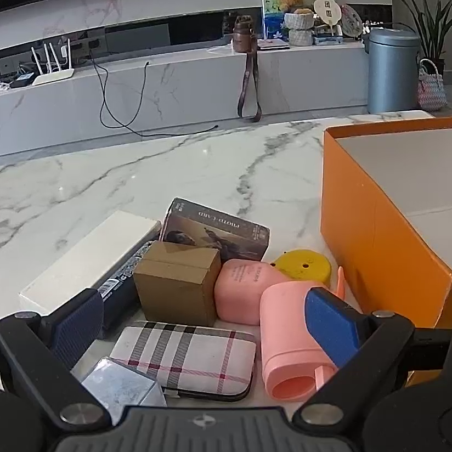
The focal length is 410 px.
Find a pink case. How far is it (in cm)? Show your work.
Location: (243, 289)
Endpoints: (221, 320), (265, 262)
Span in the image = √((265 - 221)² + (320 - 262)²) = 73 px
Actual span ≈ 5.8 cm
Distance from the camera = focal length × actual span / span in the image = 410 × 5.8 / 73 = 32.6 cm
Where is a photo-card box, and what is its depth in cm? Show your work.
Location: (215, 229)
Endpoints: (165, 217), (265, 252)
Span in the image = √((265 - 165)² + (252 - 217)²) = 106 px
Actual span ≈ 8.7 cm
Distance from the camera = focal length × actual span / span in the image = 410 × 8.7 / 106 = 33.7 cm
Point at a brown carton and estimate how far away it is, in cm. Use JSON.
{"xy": [177, 289], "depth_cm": 30.1}
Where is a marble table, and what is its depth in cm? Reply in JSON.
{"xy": [70, 193], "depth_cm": 55.3}
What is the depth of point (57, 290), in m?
0.34
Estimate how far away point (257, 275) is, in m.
0.31
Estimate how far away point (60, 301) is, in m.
0.33
